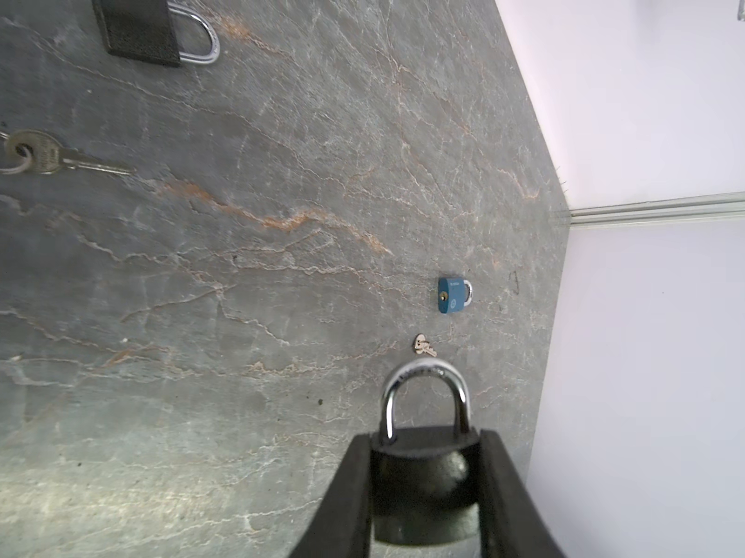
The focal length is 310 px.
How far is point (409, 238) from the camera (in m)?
0.321
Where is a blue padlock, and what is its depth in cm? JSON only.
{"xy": [450, 296], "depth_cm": 35.5}
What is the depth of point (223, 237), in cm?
19.1
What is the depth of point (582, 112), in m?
0.597
